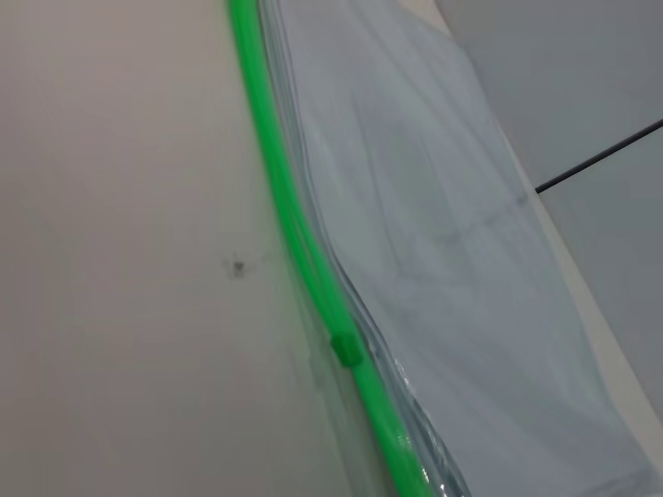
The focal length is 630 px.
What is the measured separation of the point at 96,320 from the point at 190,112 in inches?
3.66

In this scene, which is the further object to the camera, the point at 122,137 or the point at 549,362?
the point at 549,362

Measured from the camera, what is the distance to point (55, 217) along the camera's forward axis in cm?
17.6

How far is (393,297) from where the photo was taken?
0.268m

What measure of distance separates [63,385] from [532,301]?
27.5 centimetres

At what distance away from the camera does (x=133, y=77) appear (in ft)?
0.720

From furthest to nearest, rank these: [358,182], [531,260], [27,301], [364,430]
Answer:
[531,260] → [358,182] → [364,430] → [27,301]

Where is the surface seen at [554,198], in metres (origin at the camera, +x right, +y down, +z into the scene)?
(0.155, -0.037, 0.451)

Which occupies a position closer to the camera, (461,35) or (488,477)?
(488,477)

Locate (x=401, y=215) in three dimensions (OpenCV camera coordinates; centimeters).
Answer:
(3.0, -1.7, 30.3)

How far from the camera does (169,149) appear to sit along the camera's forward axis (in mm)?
216

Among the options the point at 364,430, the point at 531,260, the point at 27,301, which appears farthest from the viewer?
the point at 531,260

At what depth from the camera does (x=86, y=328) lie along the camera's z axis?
168 mm

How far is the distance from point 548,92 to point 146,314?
35.2 centimetres

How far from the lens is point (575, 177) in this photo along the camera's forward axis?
43.8 centimetres

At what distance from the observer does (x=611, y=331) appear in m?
0.440

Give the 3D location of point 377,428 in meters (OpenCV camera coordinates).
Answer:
(0.014, 0.064, 0.225)

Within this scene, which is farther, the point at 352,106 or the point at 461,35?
the point at 461,35

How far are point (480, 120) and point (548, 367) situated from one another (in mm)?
177

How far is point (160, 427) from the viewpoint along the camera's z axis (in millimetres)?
170

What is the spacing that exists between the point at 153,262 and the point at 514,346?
0.204 metres

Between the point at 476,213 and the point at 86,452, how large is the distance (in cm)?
26.2

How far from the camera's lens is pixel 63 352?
0.528ft
